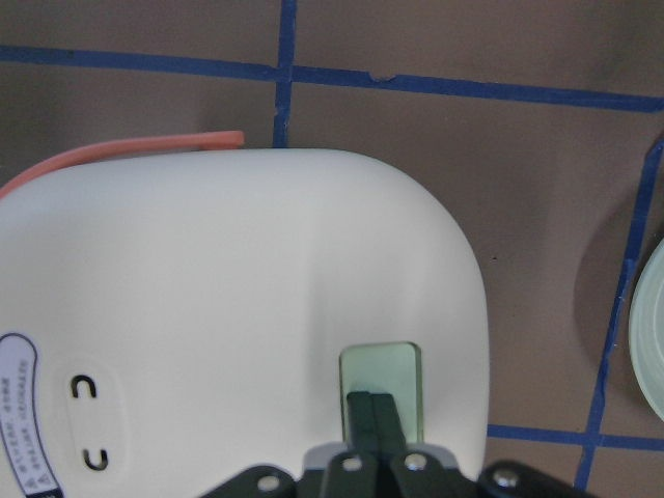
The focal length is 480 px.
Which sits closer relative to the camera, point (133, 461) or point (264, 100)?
point (133, 461)

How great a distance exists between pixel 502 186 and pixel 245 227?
8.91 inches

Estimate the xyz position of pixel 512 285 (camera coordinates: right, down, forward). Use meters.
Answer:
(0.123, 0.026, 0.335)

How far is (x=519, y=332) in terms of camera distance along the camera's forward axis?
342 millimetres

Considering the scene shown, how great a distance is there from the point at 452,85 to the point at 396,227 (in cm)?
19.6

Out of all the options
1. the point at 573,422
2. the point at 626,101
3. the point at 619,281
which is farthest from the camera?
the point at 573,422

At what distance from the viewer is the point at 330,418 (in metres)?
0.155

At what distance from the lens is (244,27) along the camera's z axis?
12.08 inches

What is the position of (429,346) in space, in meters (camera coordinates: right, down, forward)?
(0.030, 0.031, 0.153)

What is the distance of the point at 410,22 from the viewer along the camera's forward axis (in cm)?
30.4

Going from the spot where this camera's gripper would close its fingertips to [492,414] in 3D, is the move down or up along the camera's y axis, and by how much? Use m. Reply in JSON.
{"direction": "down", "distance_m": 0.065}

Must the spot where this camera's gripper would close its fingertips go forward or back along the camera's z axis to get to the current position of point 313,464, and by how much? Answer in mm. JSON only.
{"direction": "back", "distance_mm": 29}

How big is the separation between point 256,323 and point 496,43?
0.829 ft

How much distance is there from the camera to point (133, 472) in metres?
0.159

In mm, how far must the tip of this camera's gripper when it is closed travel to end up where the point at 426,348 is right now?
33

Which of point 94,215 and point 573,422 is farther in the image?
point 573,422

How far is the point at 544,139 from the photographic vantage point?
31.6cm

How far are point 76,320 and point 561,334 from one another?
12.22 inches

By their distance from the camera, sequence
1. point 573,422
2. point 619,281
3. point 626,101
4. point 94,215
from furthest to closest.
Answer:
1. point 573,422
2. point 619,281
3. point 626,101
4. point 94,215

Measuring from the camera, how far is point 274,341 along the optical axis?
0.150 m

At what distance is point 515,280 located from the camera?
0.335m

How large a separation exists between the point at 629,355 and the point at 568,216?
11.3cm

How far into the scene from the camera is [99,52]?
31.2 centimetres

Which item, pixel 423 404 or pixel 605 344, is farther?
pixel 605 344

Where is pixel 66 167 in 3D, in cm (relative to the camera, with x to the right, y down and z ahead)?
(-9.6, -2.9, 17.4)

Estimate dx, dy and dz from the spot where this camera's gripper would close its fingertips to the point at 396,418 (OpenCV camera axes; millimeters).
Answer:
(6, -9, -20)

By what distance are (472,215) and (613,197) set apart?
0.094 metres
